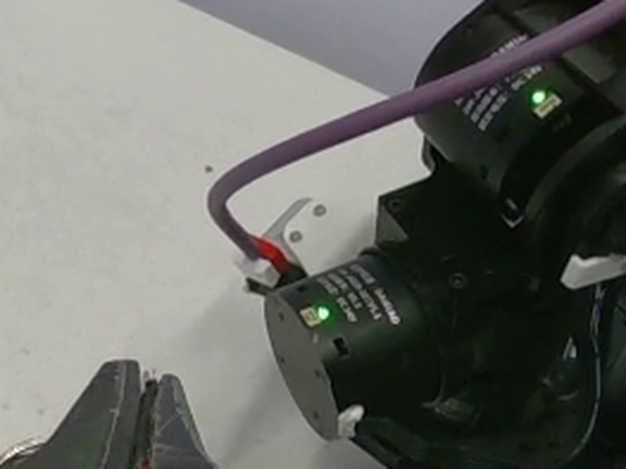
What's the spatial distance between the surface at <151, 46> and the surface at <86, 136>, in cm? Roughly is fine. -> 14 cm or so.
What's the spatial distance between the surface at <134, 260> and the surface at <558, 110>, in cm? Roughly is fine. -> 34 cm or so.
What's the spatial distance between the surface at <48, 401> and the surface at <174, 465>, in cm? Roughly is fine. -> 39 cm or so.
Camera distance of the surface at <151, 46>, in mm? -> Somewhere near 760 mm.
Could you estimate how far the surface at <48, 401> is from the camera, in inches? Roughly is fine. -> Estimated at 18 in.
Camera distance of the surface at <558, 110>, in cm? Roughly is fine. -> Somewhere near 27 cm.
